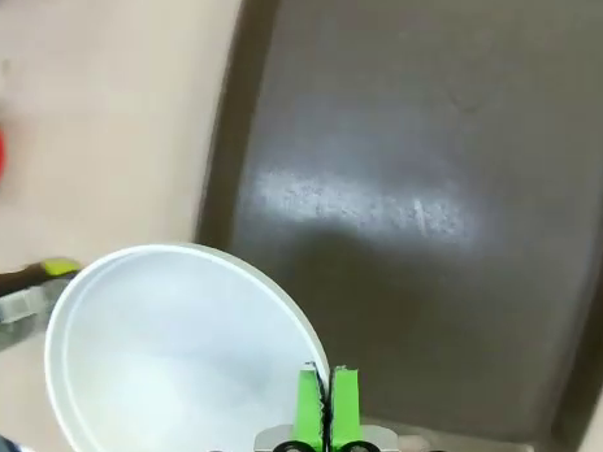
The point at column 260, row 126 lies at roughly thirty-one centimetres from the camera.
The point at column 57, row 243 lies at roughly thirty-five centimetres from the camera.
The point at column 360, row 309 lies at roughly thirty-one centimetres from the camera.
